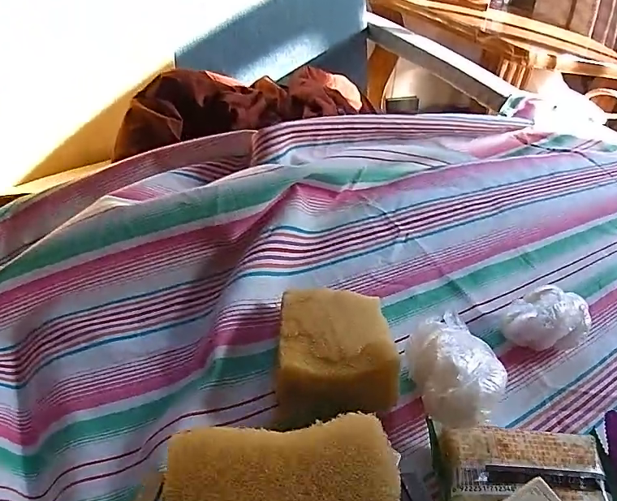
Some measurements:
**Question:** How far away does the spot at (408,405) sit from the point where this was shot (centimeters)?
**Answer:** 24.9 cm.

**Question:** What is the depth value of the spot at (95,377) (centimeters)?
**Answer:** 23.9 cm.

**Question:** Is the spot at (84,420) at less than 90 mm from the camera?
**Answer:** No.

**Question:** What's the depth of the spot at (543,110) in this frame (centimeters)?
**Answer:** 64.0 cm.

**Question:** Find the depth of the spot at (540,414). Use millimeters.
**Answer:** 253 mm.

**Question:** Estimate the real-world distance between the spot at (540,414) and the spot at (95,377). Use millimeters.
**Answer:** 248 mm.

